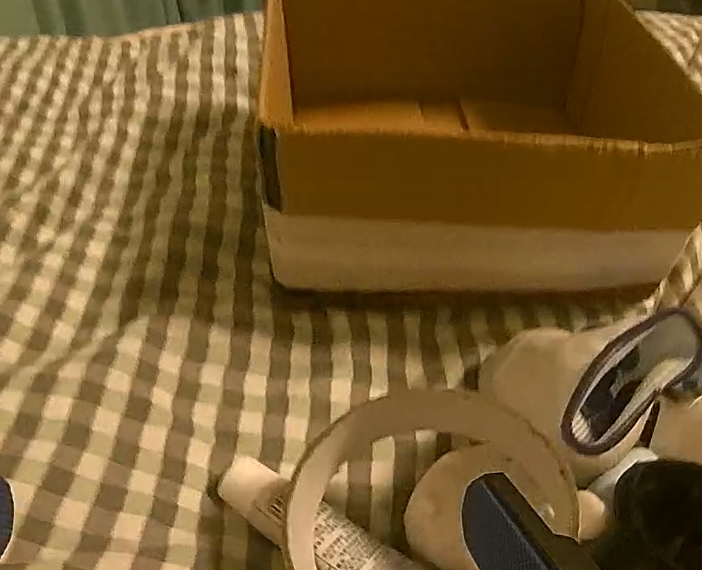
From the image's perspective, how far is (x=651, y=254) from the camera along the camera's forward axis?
24.8cm

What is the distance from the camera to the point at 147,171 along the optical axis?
32.3cm

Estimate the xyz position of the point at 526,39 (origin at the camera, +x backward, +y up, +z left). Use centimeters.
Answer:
(-34.6, 17.0, -13.0)

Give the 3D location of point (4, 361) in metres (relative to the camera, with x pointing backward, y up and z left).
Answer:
(-0.194, -0.031, 0.143)

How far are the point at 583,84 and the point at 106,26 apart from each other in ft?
5.101

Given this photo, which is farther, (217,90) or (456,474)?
(217,90)

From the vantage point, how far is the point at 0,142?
0.324 metres

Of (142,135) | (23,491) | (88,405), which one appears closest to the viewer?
(23,491)

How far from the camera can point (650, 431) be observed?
0.606 feet

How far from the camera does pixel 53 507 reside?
5.68 inches

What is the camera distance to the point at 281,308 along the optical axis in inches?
10.34

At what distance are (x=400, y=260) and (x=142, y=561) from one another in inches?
6.32

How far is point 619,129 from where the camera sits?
0.310m

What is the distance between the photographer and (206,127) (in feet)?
1.169

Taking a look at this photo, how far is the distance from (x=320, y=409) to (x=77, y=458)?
102mm

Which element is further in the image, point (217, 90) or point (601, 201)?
point (217, 90)

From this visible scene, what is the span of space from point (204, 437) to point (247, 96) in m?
0.269

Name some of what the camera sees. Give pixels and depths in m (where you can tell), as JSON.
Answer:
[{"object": "tube", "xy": [346, 556], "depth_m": 0.169}, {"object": "white tape ring", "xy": [426, 413]}, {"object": "black round container", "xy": [677, 529]}]
